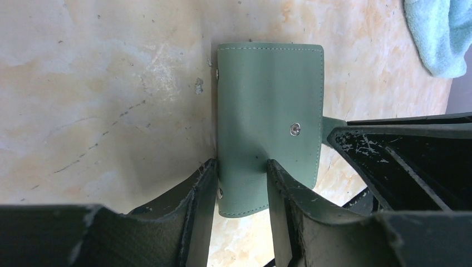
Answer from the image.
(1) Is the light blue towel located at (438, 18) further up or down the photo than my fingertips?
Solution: In the photo, the light blue towel located at (438, 18) appears further up.
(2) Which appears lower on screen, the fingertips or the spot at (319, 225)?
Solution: In the photo, the spot at (319, 225) appears lower than the fingertips.
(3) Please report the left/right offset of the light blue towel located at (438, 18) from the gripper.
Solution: Roughly 25.9cm right.
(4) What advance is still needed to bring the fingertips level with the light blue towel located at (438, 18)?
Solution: 23.5cm or so.
